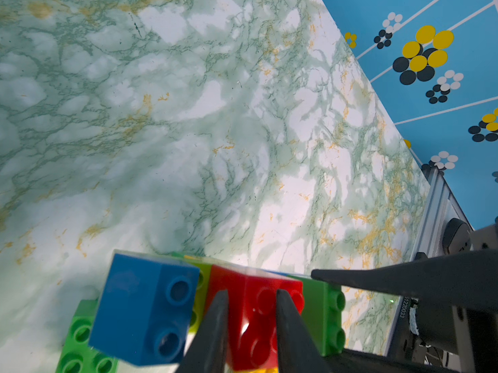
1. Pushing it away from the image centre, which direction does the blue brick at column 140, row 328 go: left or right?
Left
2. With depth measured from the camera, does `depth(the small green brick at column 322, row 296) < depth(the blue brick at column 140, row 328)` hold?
No
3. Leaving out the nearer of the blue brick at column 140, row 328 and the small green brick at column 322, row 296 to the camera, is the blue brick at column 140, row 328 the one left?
No
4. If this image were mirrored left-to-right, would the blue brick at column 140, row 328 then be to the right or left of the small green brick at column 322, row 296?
Right
